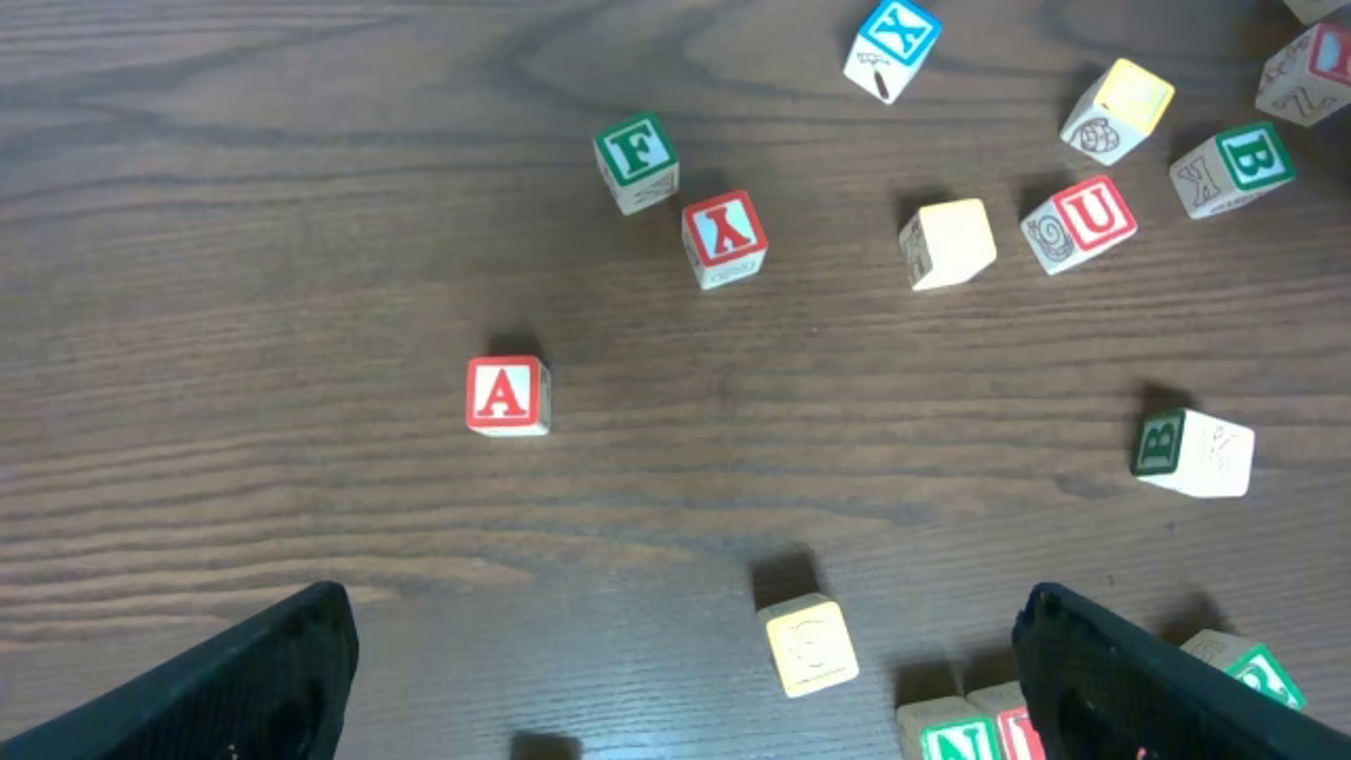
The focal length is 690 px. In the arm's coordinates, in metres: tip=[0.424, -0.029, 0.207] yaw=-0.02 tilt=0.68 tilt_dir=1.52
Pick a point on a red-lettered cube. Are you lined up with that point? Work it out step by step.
Red-lettered cube: at (509, 410)
Spot straight below the gripper: (662, 563)
Offset right in the picture ≈ -0.064 m
Offset up in the picture ≈ 0.062 m
Picture right, in the arm's axes = (cos(yaw), sin(yaw)) = (cos(-0.02), sin(-0.02)) = (1.000, -0.020)
Picture up, in the arm's axes = (-sin(yaw), cos(yaw)) = (0.020, 1.000)
Move = offset right * picture right + offset up * picture up = -0.064 * (1.000, -0.020) + 0.062 * (0.020, 1.000) = (-0.063, 0.063) m
Target = tip + move = (0.424, -0.029) + (-0.063, 0.063) = (0.361, 0.034) m
Length of the move = sqrt((-0.063)^2 + 0.063^2) = 0.089 m
Lined up (within 0.02 m)? 0.089 >= 0.02, so no
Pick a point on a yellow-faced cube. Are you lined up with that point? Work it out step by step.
Yellow-faced cube: at (805, 621)
Spot straight below the gripper: (662, 563)
Offset right in the picture ≈ 0.057 m
Offset up in the picture ≈ -0.021 m
Picture right, in the arm's axes = (cos(yaw), sin(yaw)) = (cos(-0.02), sin(-0.02)) = (1.000, -0.020)
Picture up, in the arm's axes = (-sin(yaw), cos(yaw)) = (0.020, 1.000)
Move = offset right * picture right + offset up * picture up = 0.057 * (1.000, -0.020) + (-0.021) * (0.020, 1.000) = (0.057, -0.022) m
Target = tip + move = (0.424, -0.029) + (0.057, -0.022) = (0.481, -0.051) m
Length of the move = sqrt(0.057^2 + (-0.022)^2) = 0.061 m
Lined up (within 0.02 m)? 0.061 >= 0.02, so no
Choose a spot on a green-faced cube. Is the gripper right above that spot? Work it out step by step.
Green-faced cube: at (636, 150)
Spot straight below the gripper: (662, 563)
Offset right in the picture ≈ -0.015 m
Offset up in the picture ≈ 0.181 m
Picture right, in the arm's axes = (cos(yaw), sin(yaw)) = (cos(-0.02), sin(-0.02)) = (1.000, -0.020)
Picture up, in the arm's axes = (-sin(yaw), cos(yaw)) = (0.020, 1.000)
Move = offset right * picture right + offset up * picture up = -0.015 * (1.000, -0.020) + 0.181 * (0.020, 1.000) = (-0.011, 0.181) m
Target = tip + move = (0.424, -0.029) + (-0.011, 0.181) = (0.413, 0.152) m
Length of the move = sqrt((-0.011)^2 + 0.181^2) = 0.181 m
Lined up (within 0.02 m)? 0.181 >= 0.02, so no
